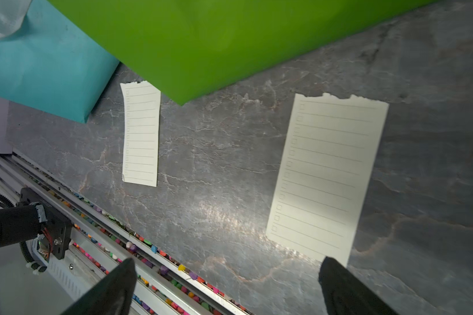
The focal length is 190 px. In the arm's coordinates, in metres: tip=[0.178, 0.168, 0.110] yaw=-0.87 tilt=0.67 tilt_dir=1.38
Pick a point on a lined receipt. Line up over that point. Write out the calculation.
Lined receipt: at (334, 130)
Where the gripper would land: (275, 221)
Error right in the image ≈ 0.050 m
Error up in the image ≈ 0.079 m
Image right, in the arm's axes = (cos(yaw), sin(yaw)) = (cos(-0.87), sin(-0.87)) = (0.645, -0.764)
Image up, in the arm's axes = (-sin(yaw), cos(yaw)) = (0.764, 0.645)
Move = error right * image right + error up * image up = 0.050 * (0.645, -0.764) + 0.079 * (0.764, 0.645) = (0.093, 0.013) m
Goal = tip + move = (0.178, 0.168) + (0.093, 0.013) = (0.271, 0.181) m
Length of the move = sqrt(0.093^2 + 0.013^2) = 0.094 m
Lined up already (within 0.02 m)? 0.094 >= 0.02, so no
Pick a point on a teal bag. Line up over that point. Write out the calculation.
Teal bag: at (43, 66)
Where the gripper would land: (275, 221)
Error right in the image ≈ -0.274 m
Error up in the image ≈ 0.165 m
Image right, in the arm's axes = (cos(yaw), sin(yaw)) = (cos(-0.87), sin(-0.87)) = (0.645, -0.764)
Image up, in the arm's axes = (-sin(yaw), cos(yaw)) = (0.764, 0.645)
Move = error right * image right + error up * image up = -0.274 * (0.645, -0.764) + 0.165 * (0.764, 0.645) = (-0.051, 0.316) m
Goal = tip + move = (0.178, 0.168) + (-0.051, 0.316) = (0.127, 0.484) m
Length of the move = sqrt((-0.051)^2 + 0.316^2) = 0.320 m
Lined up already (within 0.02 m)? 0.320 >= 0.02, so no
